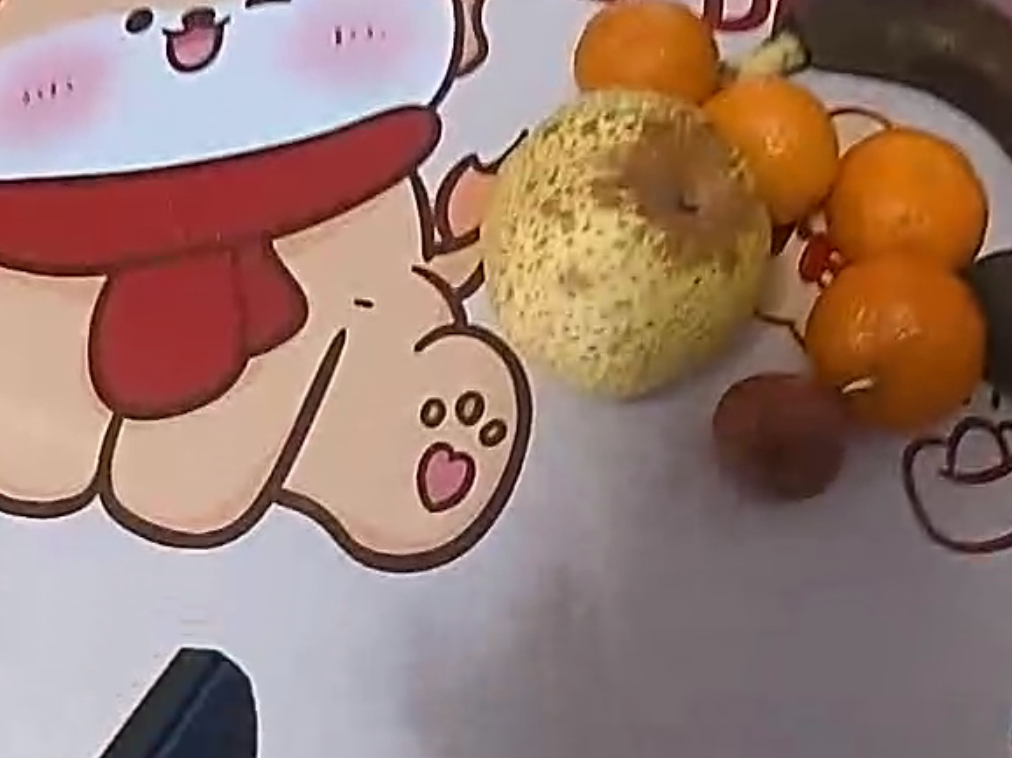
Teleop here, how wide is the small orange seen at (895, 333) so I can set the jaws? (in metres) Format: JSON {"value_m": 0.045}
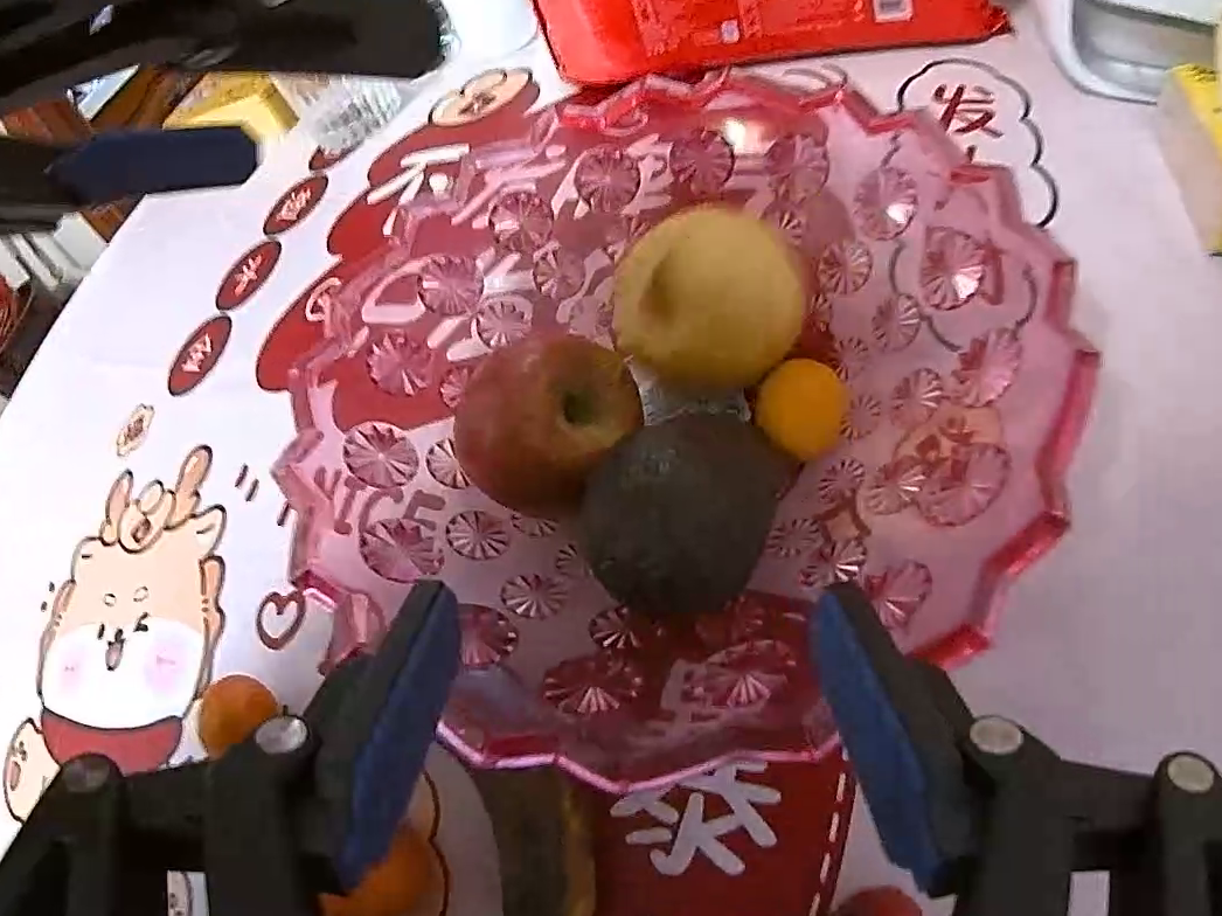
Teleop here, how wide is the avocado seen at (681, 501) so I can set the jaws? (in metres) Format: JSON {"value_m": 0.054}
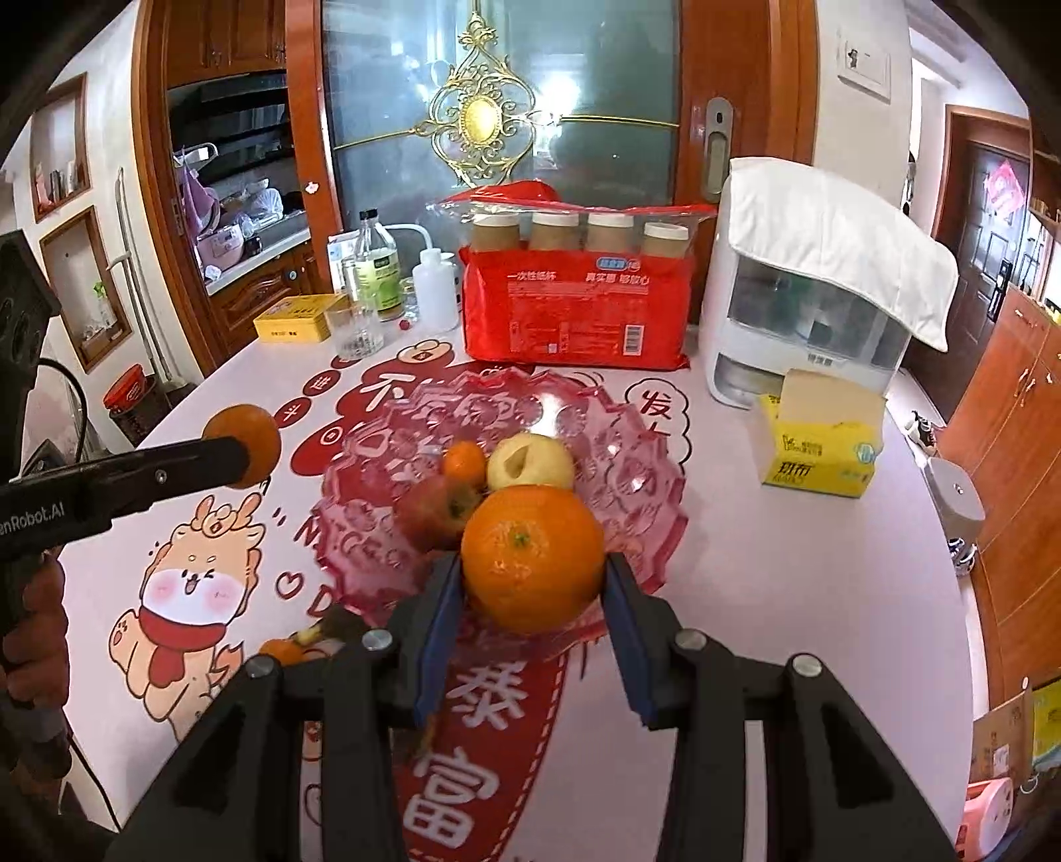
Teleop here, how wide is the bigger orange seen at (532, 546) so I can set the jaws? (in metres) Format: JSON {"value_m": 0.040}
